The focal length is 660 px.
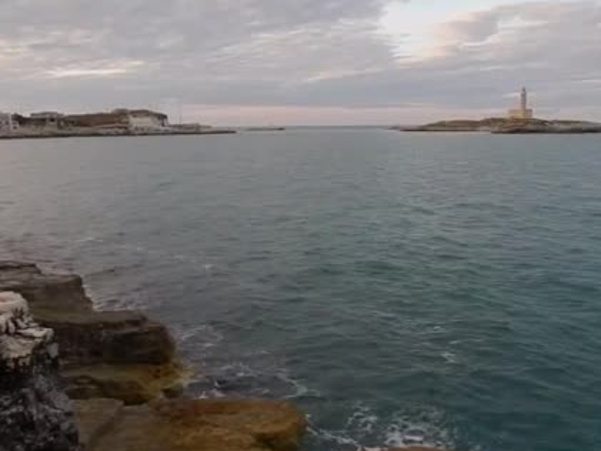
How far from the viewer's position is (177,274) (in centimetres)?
3997

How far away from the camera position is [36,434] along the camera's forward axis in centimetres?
1360

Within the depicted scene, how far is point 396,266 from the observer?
40.8 meters

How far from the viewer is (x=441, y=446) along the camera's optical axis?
19.2 meters

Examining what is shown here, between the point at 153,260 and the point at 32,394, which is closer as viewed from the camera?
the point at 32,394

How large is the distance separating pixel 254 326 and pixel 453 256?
17631 mm

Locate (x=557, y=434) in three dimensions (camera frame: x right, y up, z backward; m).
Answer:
(7.78, -6.33, -19.81)

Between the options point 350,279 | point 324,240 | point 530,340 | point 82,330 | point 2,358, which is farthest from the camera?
point 324,240

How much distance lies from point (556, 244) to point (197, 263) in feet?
80.8

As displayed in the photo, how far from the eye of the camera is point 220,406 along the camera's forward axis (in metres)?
19.8

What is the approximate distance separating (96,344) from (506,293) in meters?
20.9

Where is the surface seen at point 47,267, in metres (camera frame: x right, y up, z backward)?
(-15.95, -2.67, -41.82)

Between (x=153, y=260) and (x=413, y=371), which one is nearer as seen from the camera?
(x=413, y=371)

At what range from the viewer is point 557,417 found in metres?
20.9

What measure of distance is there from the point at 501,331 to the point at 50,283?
19.2 metres

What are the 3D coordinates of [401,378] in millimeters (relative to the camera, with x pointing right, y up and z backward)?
(3712, -5621, -24053)

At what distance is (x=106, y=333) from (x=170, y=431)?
6.53 m

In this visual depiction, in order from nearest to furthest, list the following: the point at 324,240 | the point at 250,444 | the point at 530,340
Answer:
the point at 250,444
the point at 530,340
the point at 324,240

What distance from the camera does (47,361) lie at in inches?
558

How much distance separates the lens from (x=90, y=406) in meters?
18.5

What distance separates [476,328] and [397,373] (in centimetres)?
609

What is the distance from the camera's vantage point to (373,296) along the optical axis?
34.5 m

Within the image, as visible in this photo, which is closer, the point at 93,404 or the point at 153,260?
the point at 93,404
